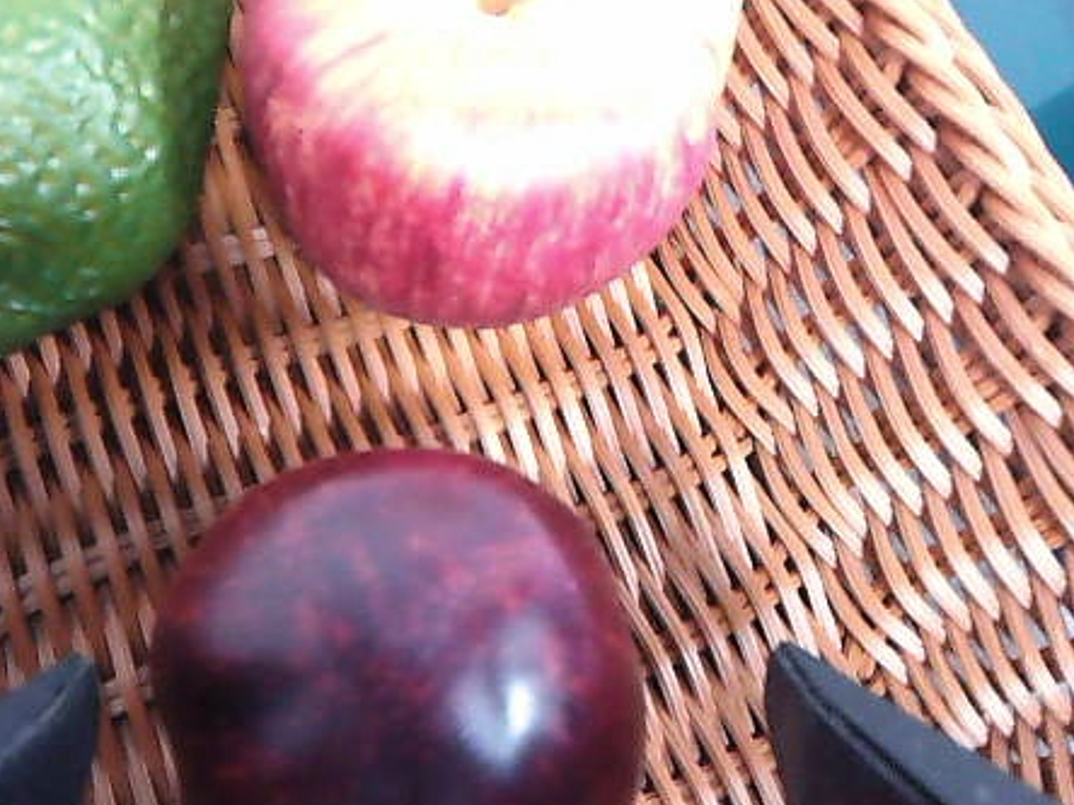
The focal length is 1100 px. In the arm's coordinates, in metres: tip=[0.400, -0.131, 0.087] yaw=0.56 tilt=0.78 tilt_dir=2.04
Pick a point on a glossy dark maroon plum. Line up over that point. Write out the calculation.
Glossy dark maroon plum: pixel (400, 704)
Where the gripper would land: (445, 681)
Offset right in the picture ≈ -0.006 m
Offset up in the picture ≈ -0.004 m
Picture right, in the arm's axes = (cos(yaw), sin(yaw)) = (cos(0.56), sin(0.56)) = (0.847, 0.531)
Picture up, in the arm's axes = (-sin(yaw), cos(yaw)) = (-0.531, 0.847)
Move = offset right × picture right + offset up × picture up = -0.006 × (0.847, 0.531) + (-0.004) × (-0.531, 0.847) = (-0.003, -0.007) m
Target = tip + move = (0.400, -0.131) + (-0.003, -0.007) = (0.397, -0.138) m
Length of the move = √((-0.003)² + (-0.007)²) = 0.008 m
Already lined up (within 0.02 m)? 0.008 < 0.02, so yes
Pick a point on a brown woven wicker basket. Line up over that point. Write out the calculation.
Brown woven wicker basket: pixel (903, 438)
Where the gripper would land: (445, 681)
Offset right in the picture ≈ 0.072 m
Offset up in the picture ≈ 0.041 m
Picture right, in the arm's axes = (cos(yaw), sin(yaw)) = (cos(0.56), sin(0.56)) = (0.847, 0.531)
Picture up, in the arm's axes = (-sin(yaw), cos(yaw)) = (-0.531, 0.847)
Move = offset right × picture right + offset up × picture up = 0.072 × (0.847, 0.531) + 0.041 × (-0.531, 0.847) = (0.039, 0.073) m
Target = tip + move = (0.400, -0.131) + (0.039, 0.073) = (0.439, -0.058) m
Length of the move = √(0.039² + 0.073²) = 0.083 m
Already lined up (within 0.02 m)? 0.083 ≥ 0.02, so no
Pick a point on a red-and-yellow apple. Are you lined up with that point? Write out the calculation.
Red-and-yellow apple: pixel (489, 66)
Where the gripper would land: (445, 681)
Offset right in the picture ≈ 0.004 m
Offset up in the picture ≈ 0.069 m
Picture right, in the arm's axes = (cos(yaw), sin(yaw)) = (cos(0.56), sin(0.56)) = (0.847, 0.531)
Picture up, in the arm's axes = (-sin(yaw), cos(yaw)) = (-0.531, 0.847)
Move = offset right × picture right + offset up × picture up = 0.004 × (0.847, 0.531) + 0.069 × (-0.531, 0.847) = (-0.033, 0.061) m
Target = tip + move = (0.400, -0.131) + (-0.033, 0.061) = (0.367, -0.070) m
Length of the move = √((-0.033)² + 0.061²) = 0.069 m
Lined up (within 0.02 m)? 0.069 ≥ 0.02, so no
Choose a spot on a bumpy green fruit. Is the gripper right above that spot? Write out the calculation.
Bumpy green fruit: pixel (10, 76)
Where the gripper would land: (445, 681)
Offset right in the picture ≈ -0.055 m
Offset up in the picture ≈ 0.074 m
Picture right, in the arm's axes = (cos(yaw), sin(yaw)) = (cos(0.56), sin(0.56)) = (0.847, 0.531)
Picture up, in the arm's axes = (-sin(yaw), cos(yaw)) = (-0.531, 0.847)
Move = offset right × picture right + offset up × picture up = -0.055 × (0.847, 0.531) + 0.074 × (-0.531, 0.847) = (-0.086, 0.033) m
Target = tip + move = (0.400, -0.131) + (-0.086, 0.033) = (0.314, -0.098) m
Length of the move = √((-0.086)² + 0.033²) = 0.092 m
Lined up (within 0.02 m)? 0.092 ≥ 0.02, so no
